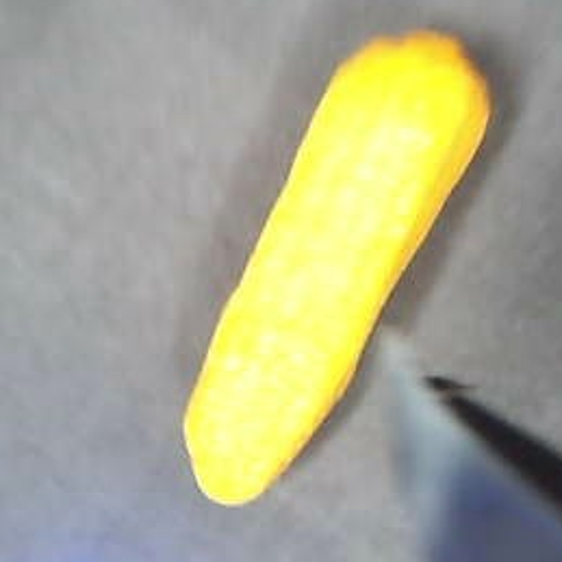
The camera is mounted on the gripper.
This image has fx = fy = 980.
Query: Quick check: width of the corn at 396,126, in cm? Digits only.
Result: 3.7
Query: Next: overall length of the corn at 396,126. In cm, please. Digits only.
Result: 13.6
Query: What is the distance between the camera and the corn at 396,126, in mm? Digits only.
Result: 247
